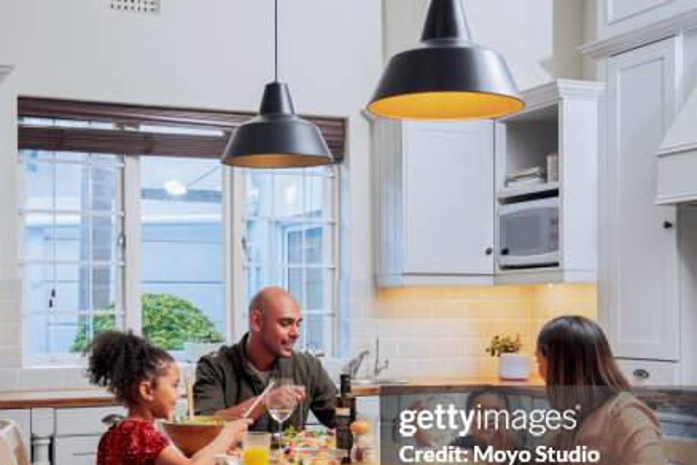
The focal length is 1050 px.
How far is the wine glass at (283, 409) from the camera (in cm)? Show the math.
Edge pixels: (286, 379), (279, 441)
Real size ~ 18.6 cm
Size in the image = sqrt((286 - 279)**2 + (441 - 379)**2) = 62 px
Distance from the camera = focal length * real size / size in the image = 1050 * 18.6 / 62 = 315.0 cm
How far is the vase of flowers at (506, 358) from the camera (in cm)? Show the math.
Edge pixels: (508, 334), (508, 380)
Real size ~ 24.4 cm
Size in the image = 380 - 334 = 46 px
Distance from the camera = focal length * real size / size in the image = 1050 * 24.4 / 46 = 557.0 cm
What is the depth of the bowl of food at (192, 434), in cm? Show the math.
Edge pixels: (164, 431), (225, 422)
Real size ~ 17.2 cm
Size in the image = sqrt((225 - 164)**2 + (431 - 422)**2) = 62 px
Distance from the camera = focal length * real size / size in the image = 1050 * 17.2 / 62 = 291.3 cm
